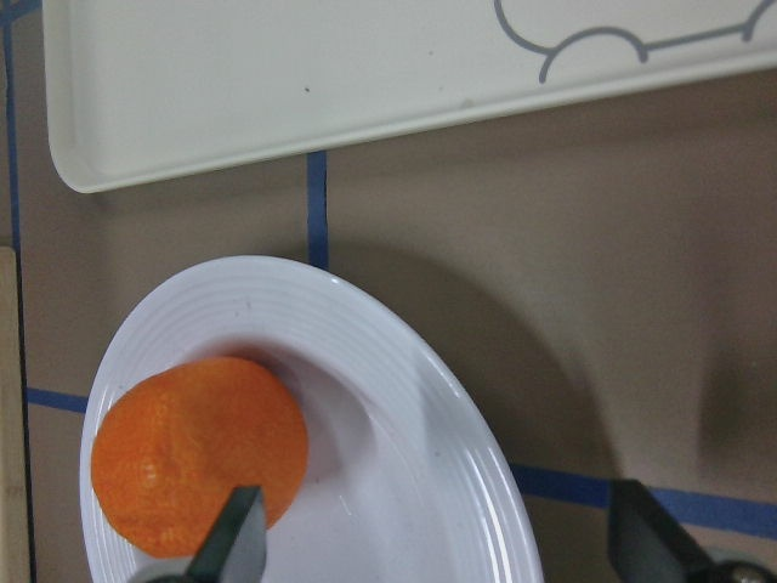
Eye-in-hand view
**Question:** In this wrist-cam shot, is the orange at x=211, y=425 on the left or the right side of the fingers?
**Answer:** left

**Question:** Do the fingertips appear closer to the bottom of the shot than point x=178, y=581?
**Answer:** No.

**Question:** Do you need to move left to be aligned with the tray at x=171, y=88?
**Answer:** Yes.

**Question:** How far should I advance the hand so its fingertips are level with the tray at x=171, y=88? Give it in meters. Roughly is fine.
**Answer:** 0.12

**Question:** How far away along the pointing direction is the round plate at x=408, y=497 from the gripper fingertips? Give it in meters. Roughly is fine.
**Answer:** 0.04

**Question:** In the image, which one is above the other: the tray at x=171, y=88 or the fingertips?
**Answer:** The tray at x=171, y=88.

